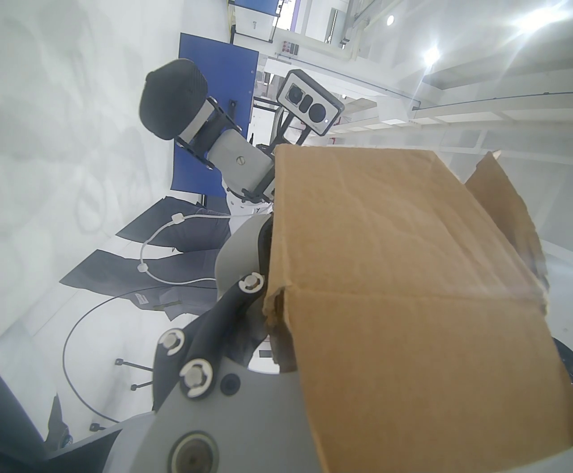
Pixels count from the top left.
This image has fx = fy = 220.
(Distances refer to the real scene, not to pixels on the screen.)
range the spot at pixel <123, 13> to the spot at pixel <484, 47>: 19.8 ft
more distant of the spot at pixel <110, 320> / the spot at pixel <305, 62>: the spot at pixel <305, 62>
depth order the spot at pixel <349, 73> vs the spot at pixel <123, 13> - farther: the spot at pixel <349, 73>
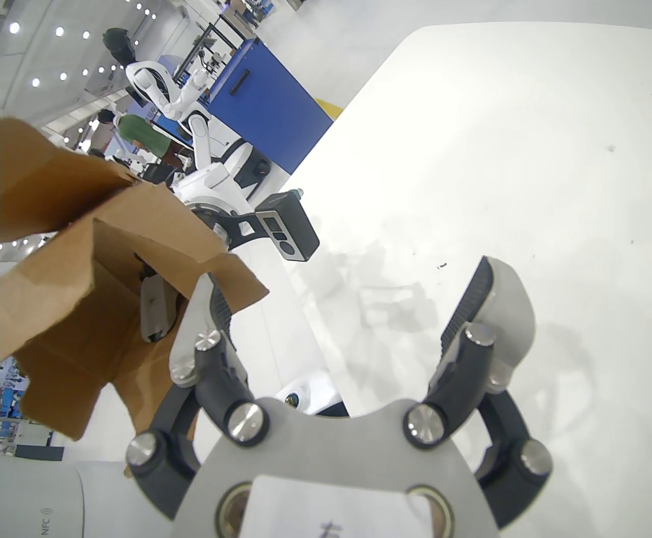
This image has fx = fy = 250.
range the spot at pixel <180, 278> to the spot at pixel <330, 478>: 0.4 ft
more distant of the spot at pixel <434, 196> / the spot at pixel <180, 278>: the spot at pixel <434, 196>
depth order the spot at pixel <408, 27> vs the spot at pixel <330, 478> - farther: the spot at pixel <408, 27>
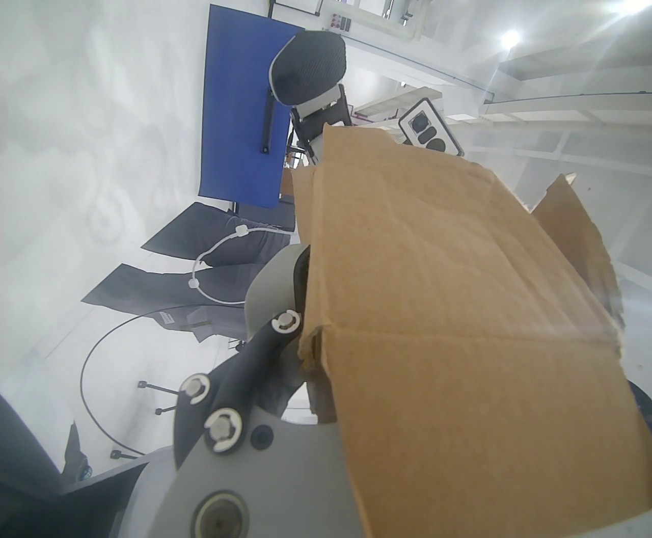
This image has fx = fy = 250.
range the spot at pixel <517, 173> to the spot at pixel <218, 36>: 20.3 ft
more distant of the spot at pixel <109, 346> / the spot at pixel <90, 114>: the spot at pixel <109, 346>
depth order the spot at pixel <93, 237> vs the spot at pixel <517, 173> - farther: the spot at pixel <517, 173>
